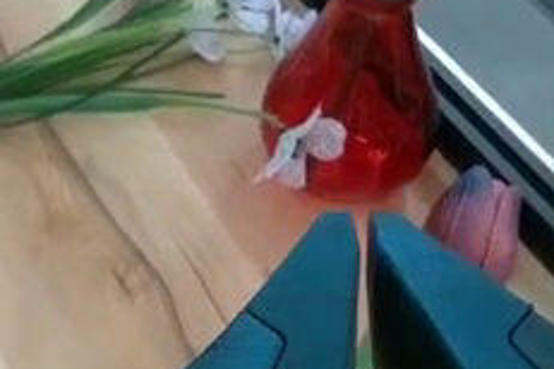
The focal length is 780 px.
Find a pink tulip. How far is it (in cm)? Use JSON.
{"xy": [476, 219], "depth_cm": 26.8}
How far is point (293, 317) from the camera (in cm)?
7.3
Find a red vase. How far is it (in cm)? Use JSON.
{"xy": [356, 80], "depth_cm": 26.4}
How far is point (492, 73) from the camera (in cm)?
158.1
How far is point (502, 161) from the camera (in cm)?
30.3
